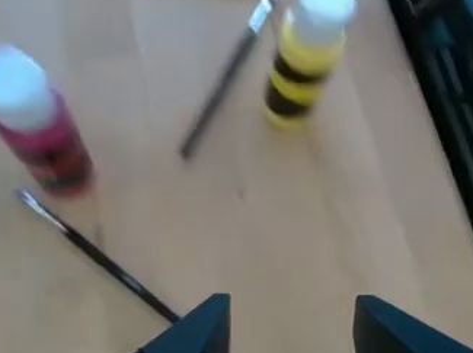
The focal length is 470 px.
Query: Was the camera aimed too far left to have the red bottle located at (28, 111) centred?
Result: no
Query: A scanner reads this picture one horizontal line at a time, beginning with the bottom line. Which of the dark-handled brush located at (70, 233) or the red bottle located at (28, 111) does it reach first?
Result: the dark-handled brush
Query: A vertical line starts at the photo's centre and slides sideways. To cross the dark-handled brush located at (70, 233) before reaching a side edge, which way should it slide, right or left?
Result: left
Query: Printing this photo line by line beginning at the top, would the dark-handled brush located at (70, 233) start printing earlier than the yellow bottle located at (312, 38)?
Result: no
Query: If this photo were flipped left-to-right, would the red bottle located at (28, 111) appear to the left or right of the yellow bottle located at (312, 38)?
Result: right
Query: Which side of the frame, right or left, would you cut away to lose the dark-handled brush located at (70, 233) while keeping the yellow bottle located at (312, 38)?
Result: left
